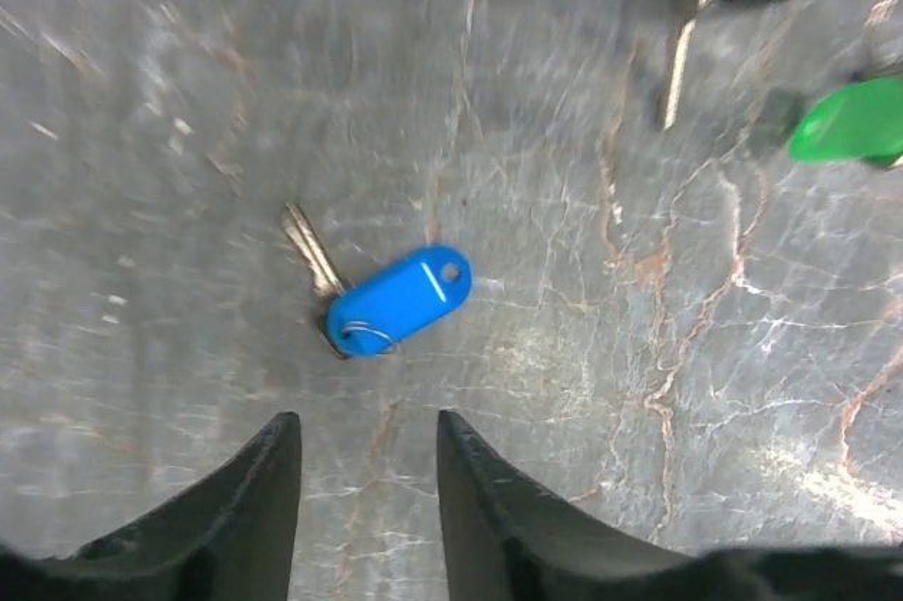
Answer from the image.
Would shifting the gripper slightly rightward, as seen by the camera, bring it nearer to the green tag at 877,115?
A: no B: yes
B
In a Ken Burns effect going from the blue tag at 417,290 to the green tag at 877,115, does the view drift left or right?
A: right B: left
A
Suppose a robot drags the key at 295,223 a little to the left. Relative to the image, is that toward the centre or away from the centre?
A: away from the centre B: toward the centre
A
When a scanner sweeps this picture from top to bottom, does it reach the blue tag at 417,290 earlier than the green tag at 877,115?
A: yes B: no
B
